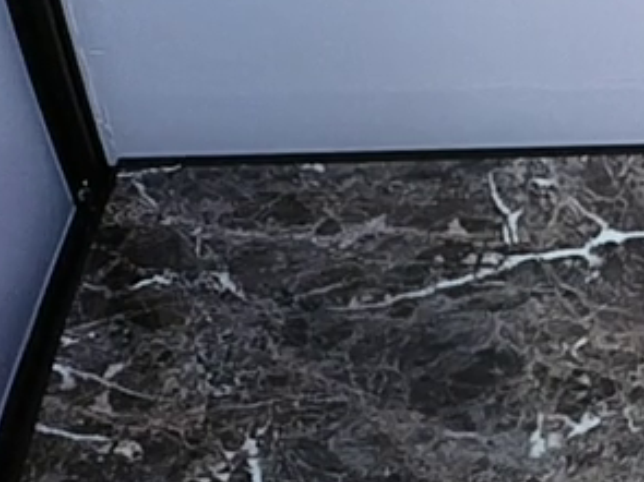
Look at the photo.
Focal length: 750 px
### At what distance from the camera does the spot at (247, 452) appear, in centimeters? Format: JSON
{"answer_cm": 39.1}

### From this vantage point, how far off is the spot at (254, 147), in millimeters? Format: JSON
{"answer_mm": 583}

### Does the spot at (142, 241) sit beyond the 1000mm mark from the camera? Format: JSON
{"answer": false}

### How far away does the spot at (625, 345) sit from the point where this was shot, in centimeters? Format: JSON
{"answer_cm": 41.4}

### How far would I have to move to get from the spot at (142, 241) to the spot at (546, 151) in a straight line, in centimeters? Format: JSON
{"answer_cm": 30.5}

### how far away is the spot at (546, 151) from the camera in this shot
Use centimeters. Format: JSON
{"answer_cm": 54.9}

